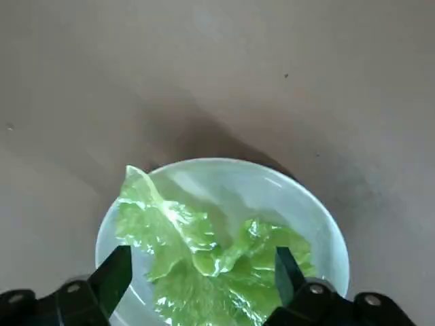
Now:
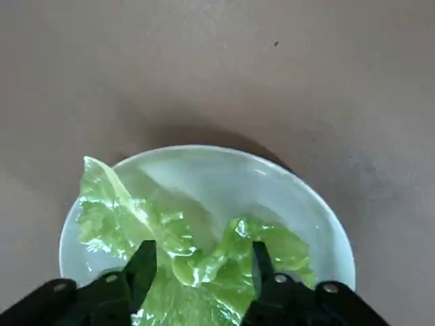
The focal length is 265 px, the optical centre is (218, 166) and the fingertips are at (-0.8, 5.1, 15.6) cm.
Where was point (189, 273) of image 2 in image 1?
[210, 265]
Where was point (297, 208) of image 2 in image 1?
[301, 212]
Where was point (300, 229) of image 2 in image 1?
[302, 230]
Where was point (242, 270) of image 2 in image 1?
[253, 264]
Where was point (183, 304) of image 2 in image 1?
[200, 294]
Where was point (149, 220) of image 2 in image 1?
[177, 219]
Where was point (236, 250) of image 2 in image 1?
[249, 247]
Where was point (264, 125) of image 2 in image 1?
[274, 141]
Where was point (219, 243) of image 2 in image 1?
[233, 240]
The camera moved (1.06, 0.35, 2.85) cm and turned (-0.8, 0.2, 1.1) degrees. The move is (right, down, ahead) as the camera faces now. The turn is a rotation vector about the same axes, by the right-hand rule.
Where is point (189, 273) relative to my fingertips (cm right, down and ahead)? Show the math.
Match in image 1: (210, 265)
Lens distortion: small
Without the rotation = (210, 265) rotated by (0.8, -0.2, -1.1) degrees = (211, 261)
Disparity in x = 211 - 189 = 22 px
Pixels from centre = 211 - 218 = -7 px
Depth = (focal length × move right - pixels from centre × move ahead) / disparity = (265 × 1.06 - (-7) × 2.85) / 22 = (280.9 - (-19.95)) / 22 = 300.85 / 22 = 13.7 cm
Right of the camera = (x - centre x) × depth / focal length = (189 - 218) × 13.7 / 265 = -1.5 cm
Down from the camera = (y - centre y) × depth / focal length = (273 - 166) × 13.7 / 265 = 5.5 cm
From the fingertips = (right, down, depth) - fingertips = (-1.5, 5.5, 13.7) - (-0.8, 5.1, 15.6) = (-0.7, 0.4, -1.9) cm
Is that point where the fingertips would close? yes
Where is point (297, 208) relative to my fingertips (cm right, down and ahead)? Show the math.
Match in image 1: (301, 212)
Lens distortion: small
Without the rotation = (301, 212) rotated by (0.8, -0.2, -1.1) degrees = (301, 207)
Disparity in x = 301 - 297 = 4 px, too small to triangulate
Estimated depth ≈ 14.9 cm
Right of the camera = (x - centre x) × depth / focal length = (297 - 218) × 14.9 / 265 = 4.4 cm
Down from the camera = (y - centre y) × depth / focal length = (208 - 166) × 14.9 / 265 = 2.4 cm
From the fingertips = (right, down, depth) - fingertips = (4.4, 2.4, 14.9) - (-0.8, 5.1, 15.6) = (5.2, -2.7, -0.7) cm
Is that point where the fingertips would close? no
